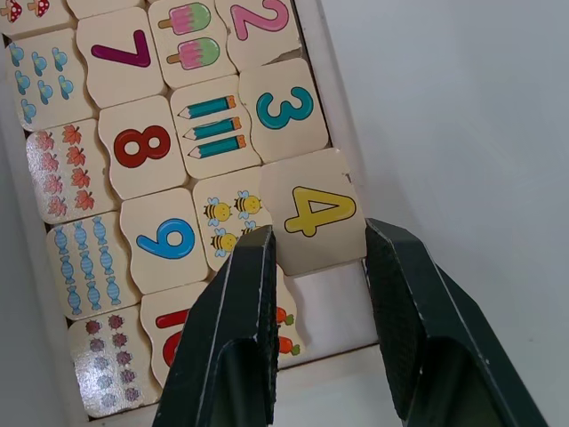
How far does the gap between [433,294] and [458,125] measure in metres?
0.09

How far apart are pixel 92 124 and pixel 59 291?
0.06 m

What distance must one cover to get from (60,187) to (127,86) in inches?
1.78

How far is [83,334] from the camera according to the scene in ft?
0.42

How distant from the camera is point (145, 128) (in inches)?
5.03

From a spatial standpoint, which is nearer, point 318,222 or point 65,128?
point 318,222

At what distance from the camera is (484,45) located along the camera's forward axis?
133mm

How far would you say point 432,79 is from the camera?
0.433ft

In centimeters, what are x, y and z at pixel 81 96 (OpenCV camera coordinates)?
(-7.6, -4.3, 12.8)

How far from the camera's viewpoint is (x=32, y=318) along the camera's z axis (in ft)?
0.43

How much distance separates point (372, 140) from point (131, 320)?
11.3cm

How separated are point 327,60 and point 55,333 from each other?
0.481ft

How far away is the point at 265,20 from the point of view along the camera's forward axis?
129 mm

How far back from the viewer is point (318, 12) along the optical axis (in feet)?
0.43

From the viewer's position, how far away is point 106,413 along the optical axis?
127 mm

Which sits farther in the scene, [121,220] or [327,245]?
[121,220]

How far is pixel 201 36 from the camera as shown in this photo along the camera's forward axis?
0.13 metres

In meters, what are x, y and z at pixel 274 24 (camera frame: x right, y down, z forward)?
(-0.003, -0.070, 0.129)

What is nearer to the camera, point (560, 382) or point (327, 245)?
point (327, 245)

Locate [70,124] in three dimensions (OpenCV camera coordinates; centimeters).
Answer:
(-8.0, -3.2, 12.8)

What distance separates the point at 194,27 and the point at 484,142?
120 millimetres
